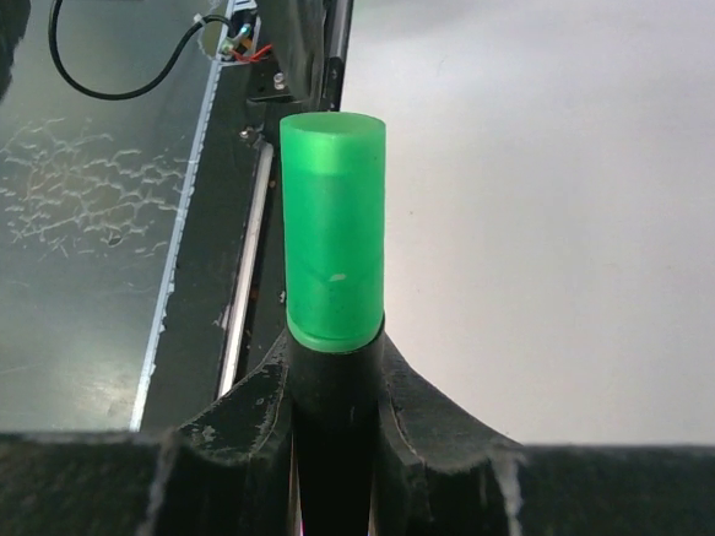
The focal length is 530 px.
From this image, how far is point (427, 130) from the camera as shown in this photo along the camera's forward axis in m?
0.413

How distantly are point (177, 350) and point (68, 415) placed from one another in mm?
105

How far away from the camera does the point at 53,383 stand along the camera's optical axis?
1.375ft

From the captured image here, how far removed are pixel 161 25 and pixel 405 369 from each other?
55.8 centimetres

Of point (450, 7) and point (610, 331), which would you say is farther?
point (450, 7)

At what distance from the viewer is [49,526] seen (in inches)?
1.18

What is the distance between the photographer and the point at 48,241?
18.77 inches

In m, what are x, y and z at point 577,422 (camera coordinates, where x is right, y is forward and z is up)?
(0.128, 0.311, -0.091)

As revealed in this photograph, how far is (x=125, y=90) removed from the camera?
1.712 feet

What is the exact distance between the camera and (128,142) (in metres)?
0.493

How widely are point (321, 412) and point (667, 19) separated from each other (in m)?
0.432

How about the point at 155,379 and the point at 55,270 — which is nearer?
the point at 155,379

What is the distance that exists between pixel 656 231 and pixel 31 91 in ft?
2.011

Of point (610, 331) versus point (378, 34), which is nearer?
point (610, 331)

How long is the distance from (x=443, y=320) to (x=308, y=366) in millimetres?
275

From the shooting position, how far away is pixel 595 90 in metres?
0.386

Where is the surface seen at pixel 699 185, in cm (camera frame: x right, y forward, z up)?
(21.8, 34.2, 5.2)

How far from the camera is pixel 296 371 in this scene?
0.301 ft

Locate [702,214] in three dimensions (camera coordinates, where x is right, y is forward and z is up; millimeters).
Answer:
(216, 335, 34)

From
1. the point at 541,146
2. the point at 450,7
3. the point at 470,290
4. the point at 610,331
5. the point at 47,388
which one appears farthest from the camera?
the point at 450,7

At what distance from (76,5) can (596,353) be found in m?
0.648

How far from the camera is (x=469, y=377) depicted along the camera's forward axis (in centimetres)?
33.7

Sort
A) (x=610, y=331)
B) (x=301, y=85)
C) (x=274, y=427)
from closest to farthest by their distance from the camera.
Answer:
(x=274, y=427)
(x=301, y=85)
(x=610, y=331)
